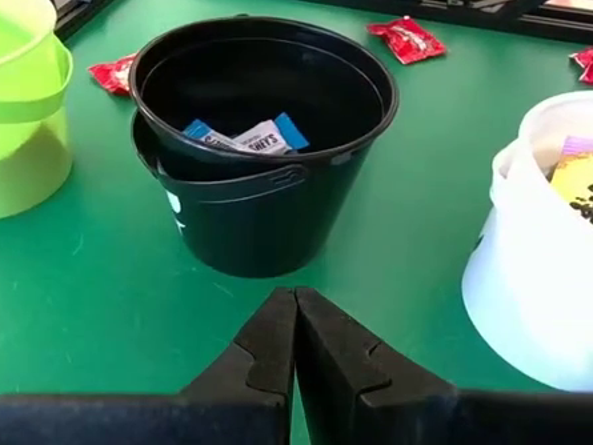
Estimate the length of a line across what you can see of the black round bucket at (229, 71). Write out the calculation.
Real span ~ 13.9 cm
Opposite edges: (138, 107), (392, 81)
Span in the image = sqrt((392 - 138)**2 + (107 - 81)**2) = 255 px
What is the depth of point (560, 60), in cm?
51.2
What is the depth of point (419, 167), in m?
0.371
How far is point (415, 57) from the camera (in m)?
0.489
